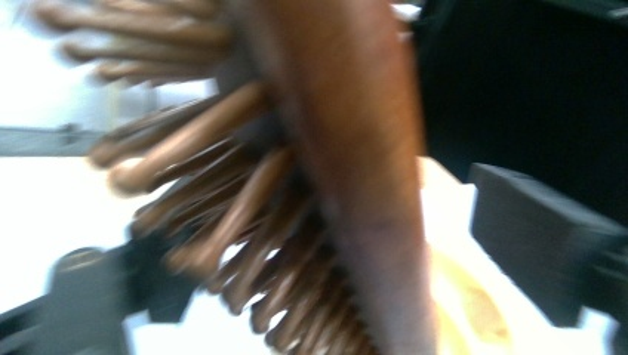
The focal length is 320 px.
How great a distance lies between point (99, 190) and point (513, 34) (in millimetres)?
1144

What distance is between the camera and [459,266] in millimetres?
168

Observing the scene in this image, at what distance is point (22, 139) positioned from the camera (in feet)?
3.842

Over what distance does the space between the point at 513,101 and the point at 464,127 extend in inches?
6.58

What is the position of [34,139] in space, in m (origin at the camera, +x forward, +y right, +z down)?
(1.190, -1.042, -0.142)

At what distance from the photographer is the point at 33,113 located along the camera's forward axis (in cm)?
129.1

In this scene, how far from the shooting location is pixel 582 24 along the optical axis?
869 millimetres

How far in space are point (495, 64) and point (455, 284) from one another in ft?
3.525

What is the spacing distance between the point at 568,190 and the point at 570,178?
3.7cm

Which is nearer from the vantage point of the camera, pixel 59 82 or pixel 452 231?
pixel 452 231

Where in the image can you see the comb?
(348, 178)

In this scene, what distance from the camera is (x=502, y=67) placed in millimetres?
1006

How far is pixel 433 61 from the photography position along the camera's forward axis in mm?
1119

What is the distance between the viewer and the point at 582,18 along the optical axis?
86.6cm

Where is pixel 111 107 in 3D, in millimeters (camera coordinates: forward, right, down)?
(1367, -866, -302)

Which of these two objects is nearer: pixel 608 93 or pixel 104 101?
pixel 608 93

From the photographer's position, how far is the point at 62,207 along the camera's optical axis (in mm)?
233
